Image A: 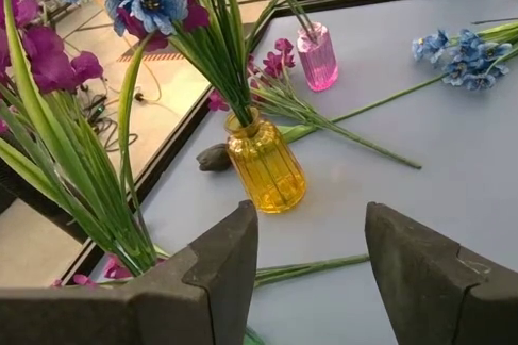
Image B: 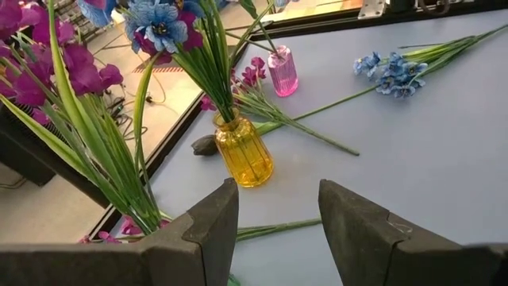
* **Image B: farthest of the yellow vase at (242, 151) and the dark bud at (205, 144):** the dark bud
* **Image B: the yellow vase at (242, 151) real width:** 5.7 cm
